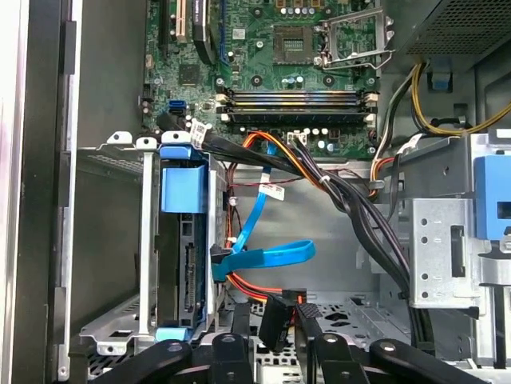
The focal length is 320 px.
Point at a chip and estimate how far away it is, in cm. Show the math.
Pixel: (188, 71)
Edges: (179, 75), (200, 75)
Span in pixels = 200 − 179 = 21 px
Real span ≈ 2.2 cm
Depth = focal length × real span / span in pixels = 320 × 2.2 / 21 = 33.5 cm
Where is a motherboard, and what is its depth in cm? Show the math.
Pixel: (235, 66)
Edges: (144, 80), (377, 80)
Span in pixels = 377 − 144 = 233 px
Real span ≈ 24.3 cm
Depth = focal length × real span / span in pixels = 320 × 24.3 / 233 = 33.4 cm
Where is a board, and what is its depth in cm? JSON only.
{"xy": [254, 26], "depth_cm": 33.5}
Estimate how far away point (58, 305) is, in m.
0.17
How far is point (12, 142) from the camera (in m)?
0.36
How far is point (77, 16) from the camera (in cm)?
18.2
